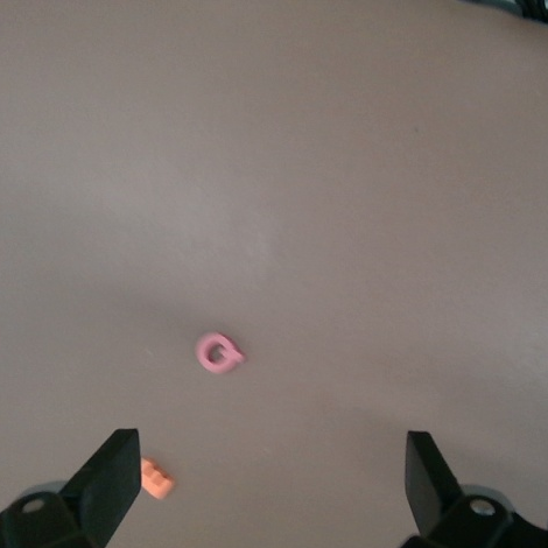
(1) In the wrist camera image, what side-to-side and up-down translation aligns the tool tip with the orange letter located at (156, 479) in m? Just the number. Count right and up as positive.
Solution: [-0.117, -0.130]
(2) Where does the pink letter located at (218, 352) sit laterally compared with the fingertips in m? Just the number. Count right as positive.
Solution: -0.063
(3) How far away along the pointing direction is the orange letter located at (156, 479) from the gripper fingertips in m? Just the number.
Solution: 0.221
(4) how far ahead along the gripper direction is the pink letter located at (218, 352)
[m] Just the number.
Solution: 0.234
